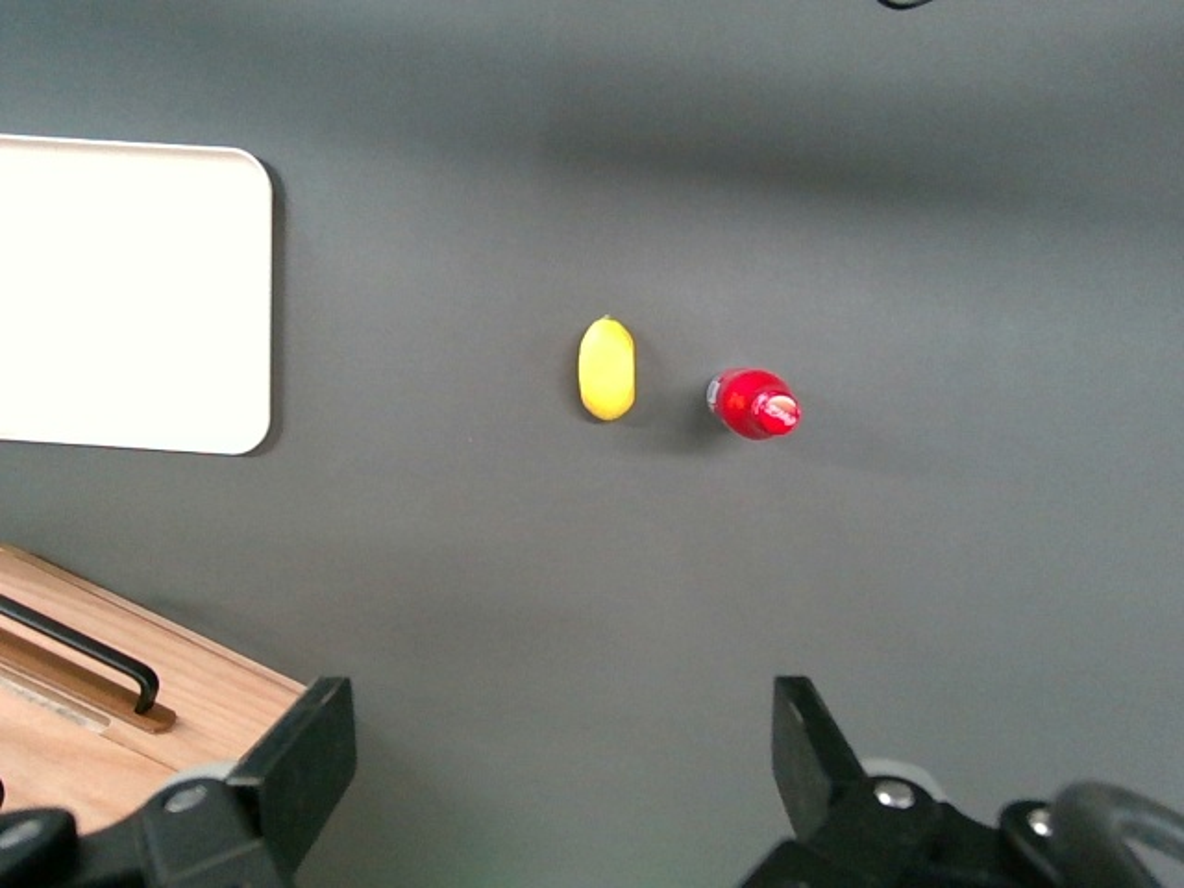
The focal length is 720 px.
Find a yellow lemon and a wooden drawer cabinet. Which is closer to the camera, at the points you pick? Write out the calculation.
Yellow lemon: pixel (605, 369), depth ≈ 57.6 cm
Wooden drawer cabinet: pixel (111, 722), depth ≈ 51.2 cm
Depths: 51.2 < 57.6
Closer to the camera: wooden drawer cabinet
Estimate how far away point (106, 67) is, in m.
0.601
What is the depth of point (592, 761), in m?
0.654
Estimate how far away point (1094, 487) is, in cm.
62.2
